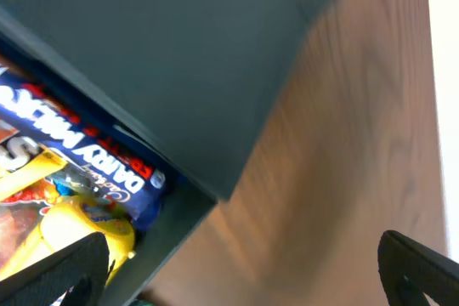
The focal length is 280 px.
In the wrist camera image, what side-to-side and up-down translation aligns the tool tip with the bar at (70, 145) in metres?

Move 0.093 meters left and 0.012 meters up.

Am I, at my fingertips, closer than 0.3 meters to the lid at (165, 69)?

Yes.

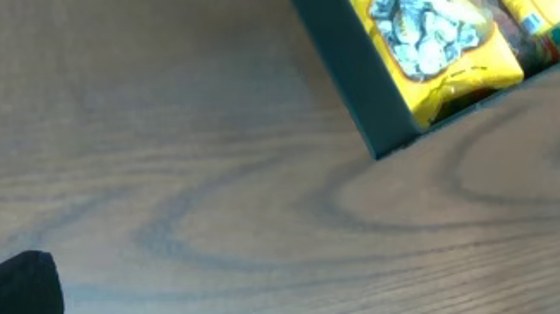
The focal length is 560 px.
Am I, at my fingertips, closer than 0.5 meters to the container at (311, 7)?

Yes.

